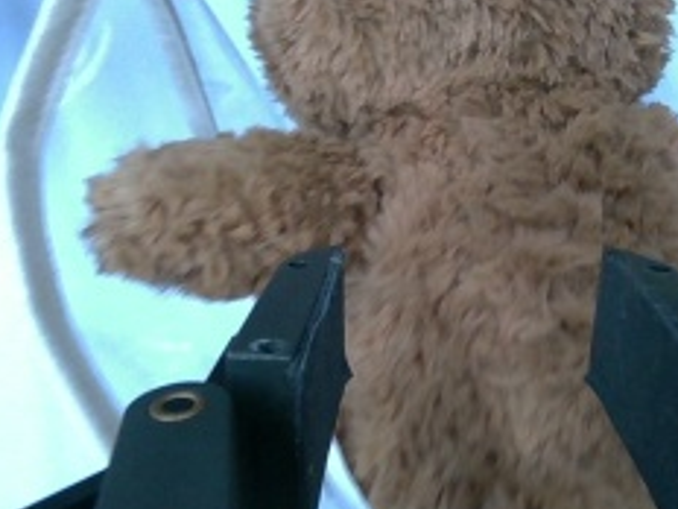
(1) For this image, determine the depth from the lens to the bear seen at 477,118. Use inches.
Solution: It's 6.1in away.
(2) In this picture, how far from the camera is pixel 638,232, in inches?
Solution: That's 5.7in.
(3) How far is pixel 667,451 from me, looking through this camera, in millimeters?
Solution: About 75mm from the camera.
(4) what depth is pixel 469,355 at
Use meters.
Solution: Pixel 469,355 sits about 0.140m away.
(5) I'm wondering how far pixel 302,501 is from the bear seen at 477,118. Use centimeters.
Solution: approx 10.8cm
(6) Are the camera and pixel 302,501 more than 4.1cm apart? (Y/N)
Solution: Y
